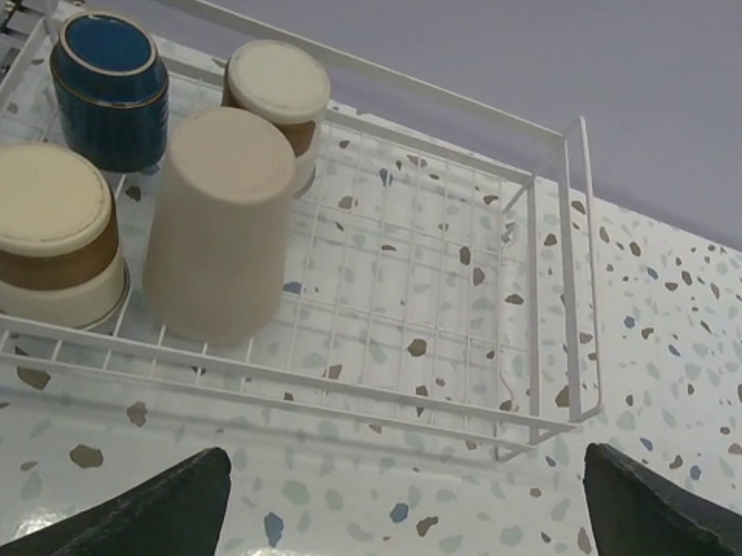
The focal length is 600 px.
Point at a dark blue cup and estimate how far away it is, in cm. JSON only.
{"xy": [107, 65], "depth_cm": 34.6}
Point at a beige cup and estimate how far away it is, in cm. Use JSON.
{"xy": [217, 257], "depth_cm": 31.6}
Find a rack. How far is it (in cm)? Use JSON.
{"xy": [411, 326], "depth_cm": 50.2}
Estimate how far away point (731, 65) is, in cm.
52.6
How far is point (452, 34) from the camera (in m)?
0.521
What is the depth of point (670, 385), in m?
0.592
